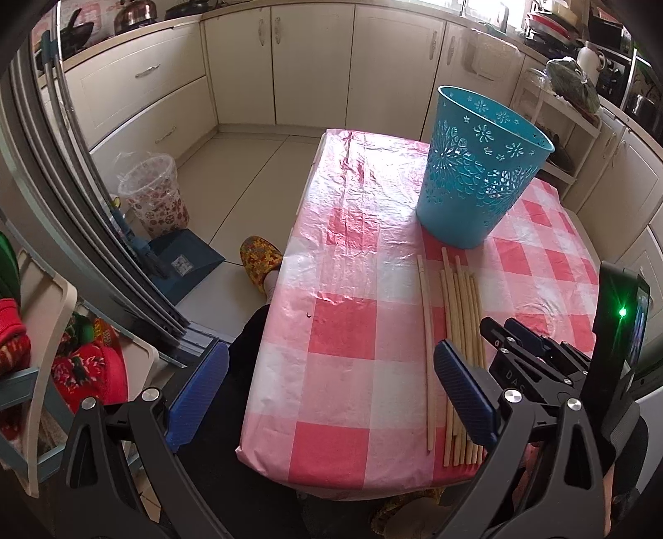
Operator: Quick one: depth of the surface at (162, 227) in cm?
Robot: 75
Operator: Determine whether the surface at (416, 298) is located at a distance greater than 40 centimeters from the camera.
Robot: no
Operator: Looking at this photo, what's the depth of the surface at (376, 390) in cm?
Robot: 18
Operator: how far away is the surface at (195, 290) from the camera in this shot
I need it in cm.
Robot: 71
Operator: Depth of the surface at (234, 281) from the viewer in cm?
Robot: 74
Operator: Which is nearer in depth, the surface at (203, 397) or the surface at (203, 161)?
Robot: surface at (203, 397)
